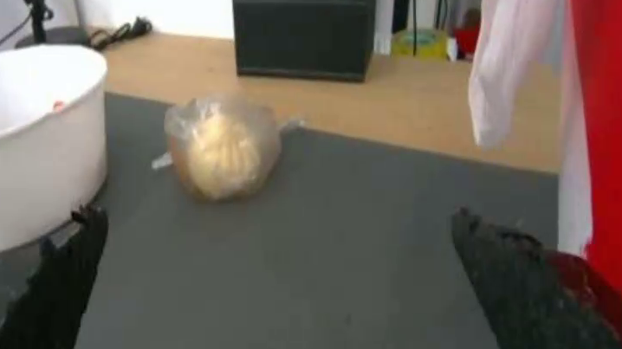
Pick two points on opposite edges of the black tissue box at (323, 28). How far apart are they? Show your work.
True size ≈ 20.7 cm
Edge pixels: (234, 28), (373, 28)
Size in the image = 373 − 234 = 139 px
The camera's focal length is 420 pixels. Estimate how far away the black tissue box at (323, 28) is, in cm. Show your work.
Depth = focal length × true size ÷ size in the image = 420 × 20.7 ÷ 139 = 62.5 cm
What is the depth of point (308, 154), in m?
0.493
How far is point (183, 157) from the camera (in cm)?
43.4
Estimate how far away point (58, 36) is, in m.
0.866
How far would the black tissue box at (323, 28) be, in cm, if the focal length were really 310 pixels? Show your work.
Depth = focal length × true size ÷ size in the image = 310 × 20.7 ÷ 139 = 46.2 cm
